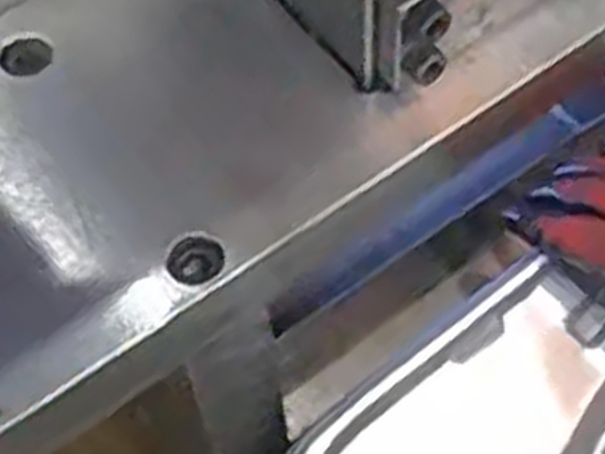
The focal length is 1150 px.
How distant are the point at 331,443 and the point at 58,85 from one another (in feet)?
0.667

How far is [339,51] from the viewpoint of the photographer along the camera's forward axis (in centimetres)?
47.1

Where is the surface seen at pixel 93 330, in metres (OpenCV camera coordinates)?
(-0.098, 0.049, 0.553)

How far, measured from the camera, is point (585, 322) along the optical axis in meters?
0.570

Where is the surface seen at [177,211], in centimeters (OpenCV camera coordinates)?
(-5.9, -0.7, 55.1)

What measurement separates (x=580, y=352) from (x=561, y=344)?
0.034 feet

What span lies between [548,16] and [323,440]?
8.37 inches

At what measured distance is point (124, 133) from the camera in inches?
21.28

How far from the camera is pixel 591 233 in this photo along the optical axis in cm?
54.1

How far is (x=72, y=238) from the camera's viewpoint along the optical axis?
548 mm

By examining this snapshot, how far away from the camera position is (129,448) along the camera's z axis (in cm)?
57.8

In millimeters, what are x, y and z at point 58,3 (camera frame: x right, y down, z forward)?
(-106, -97, 517)

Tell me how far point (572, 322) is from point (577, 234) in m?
0.052

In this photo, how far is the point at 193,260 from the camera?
17.17 inches

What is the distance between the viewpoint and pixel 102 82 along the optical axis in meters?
0.532

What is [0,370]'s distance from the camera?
0.541 metres

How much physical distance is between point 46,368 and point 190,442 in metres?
0.081
